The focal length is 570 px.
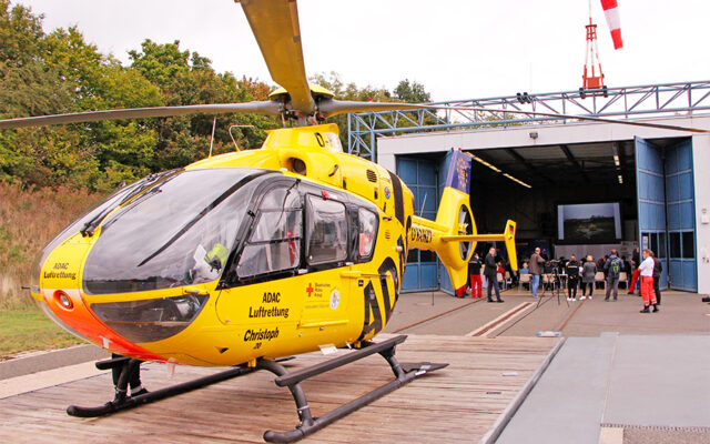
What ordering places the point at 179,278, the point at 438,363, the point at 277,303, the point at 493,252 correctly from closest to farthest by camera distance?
the point at 179,278 < the point at 277,303 < the point at 438,363 < the point at 493,252

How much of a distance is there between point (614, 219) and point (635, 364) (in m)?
25.0

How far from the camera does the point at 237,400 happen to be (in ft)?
20.5

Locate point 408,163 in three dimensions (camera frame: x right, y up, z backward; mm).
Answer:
(2168, 2347, -23094)

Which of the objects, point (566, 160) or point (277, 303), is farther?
point (566, 160)

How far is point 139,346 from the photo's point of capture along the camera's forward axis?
4320 mm

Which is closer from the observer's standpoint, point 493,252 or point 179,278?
point 179,278

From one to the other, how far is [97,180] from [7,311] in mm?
14675

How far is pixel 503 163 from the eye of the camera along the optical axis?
2770 centimetres

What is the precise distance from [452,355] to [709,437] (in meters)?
4.23

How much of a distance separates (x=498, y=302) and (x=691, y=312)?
5564 millimetres

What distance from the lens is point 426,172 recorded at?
23906mm

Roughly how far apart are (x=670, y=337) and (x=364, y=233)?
5.86 meters

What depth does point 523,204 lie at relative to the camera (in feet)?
120

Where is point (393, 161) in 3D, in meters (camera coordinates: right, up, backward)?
(1.52, 2.40, -22.70)

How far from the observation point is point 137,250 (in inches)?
165

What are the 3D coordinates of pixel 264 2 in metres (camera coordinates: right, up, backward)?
(-0.63, 1.53, -3.99)

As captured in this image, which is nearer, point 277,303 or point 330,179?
point 277,303

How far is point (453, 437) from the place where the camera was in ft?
15.6

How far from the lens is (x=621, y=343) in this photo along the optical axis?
8828mm

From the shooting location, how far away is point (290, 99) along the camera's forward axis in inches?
257

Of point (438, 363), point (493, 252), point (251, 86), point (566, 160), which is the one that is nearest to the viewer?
point (438, 363)

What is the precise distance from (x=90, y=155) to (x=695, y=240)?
88.3ft
